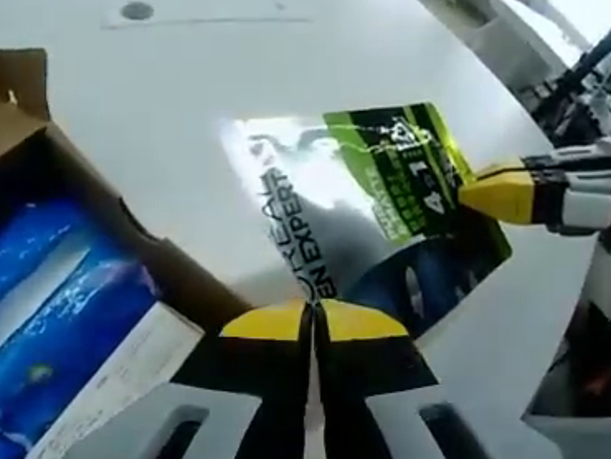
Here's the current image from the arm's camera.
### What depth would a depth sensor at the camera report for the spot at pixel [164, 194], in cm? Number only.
25

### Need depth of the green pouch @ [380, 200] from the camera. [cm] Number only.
16

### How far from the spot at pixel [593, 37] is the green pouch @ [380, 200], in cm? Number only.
502

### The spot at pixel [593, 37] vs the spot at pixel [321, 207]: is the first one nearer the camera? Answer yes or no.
no

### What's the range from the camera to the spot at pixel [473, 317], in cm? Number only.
31

